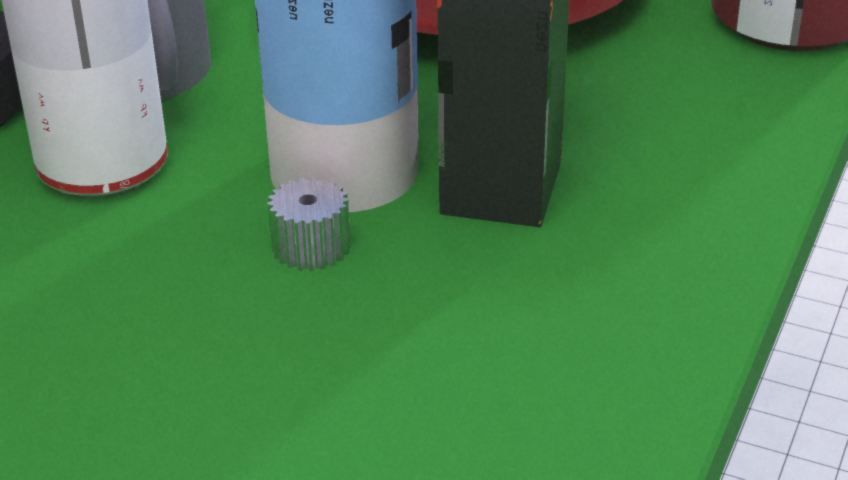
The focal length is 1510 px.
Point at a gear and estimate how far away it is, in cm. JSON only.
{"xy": [309, 223], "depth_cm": 54.4}
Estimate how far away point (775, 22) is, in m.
0.672
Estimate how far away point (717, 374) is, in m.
0.508
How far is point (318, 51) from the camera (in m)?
0.545
